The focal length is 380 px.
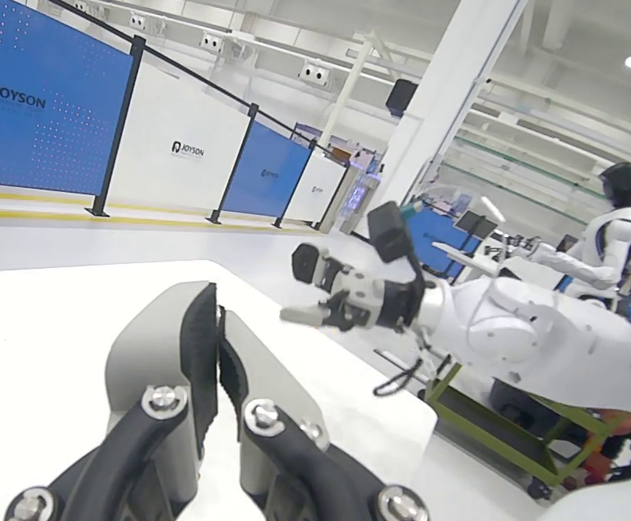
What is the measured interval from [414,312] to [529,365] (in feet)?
0.455

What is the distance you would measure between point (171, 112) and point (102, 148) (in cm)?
61.6

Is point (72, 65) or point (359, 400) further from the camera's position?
point (72, 65)

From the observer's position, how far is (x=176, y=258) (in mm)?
2413

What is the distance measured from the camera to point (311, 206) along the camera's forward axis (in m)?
5.344

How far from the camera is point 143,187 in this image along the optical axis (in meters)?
2.834

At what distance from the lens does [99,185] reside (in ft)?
8.080

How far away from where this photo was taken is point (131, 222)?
257.5 centimetres

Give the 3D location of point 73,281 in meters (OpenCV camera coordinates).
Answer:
(-0.371, 0.027, 0.527)

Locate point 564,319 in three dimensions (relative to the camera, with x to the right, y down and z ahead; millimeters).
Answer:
(261, 64, 447)

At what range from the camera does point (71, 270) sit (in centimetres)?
55.3

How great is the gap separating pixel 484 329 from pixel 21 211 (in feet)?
7.803

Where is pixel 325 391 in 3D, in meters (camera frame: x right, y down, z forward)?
(0.019, 0.211, 0.611)

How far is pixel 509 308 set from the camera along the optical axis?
0.448 meters

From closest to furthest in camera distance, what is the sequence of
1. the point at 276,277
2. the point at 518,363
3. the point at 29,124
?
1. the point at 518,363
2. the point at 29,124
3. the point at 276,277

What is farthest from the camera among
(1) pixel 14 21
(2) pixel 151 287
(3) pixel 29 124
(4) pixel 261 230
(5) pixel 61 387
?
(4) pixel 261 230

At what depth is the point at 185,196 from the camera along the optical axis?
10.897 ft

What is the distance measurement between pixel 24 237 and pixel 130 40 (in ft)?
4.531

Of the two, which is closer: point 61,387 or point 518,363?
point 61,387

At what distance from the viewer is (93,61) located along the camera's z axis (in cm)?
208.0

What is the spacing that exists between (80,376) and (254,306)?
43.9cm

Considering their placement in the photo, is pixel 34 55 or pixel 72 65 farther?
pixel 72 65

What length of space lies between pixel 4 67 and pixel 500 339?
7.719 feet
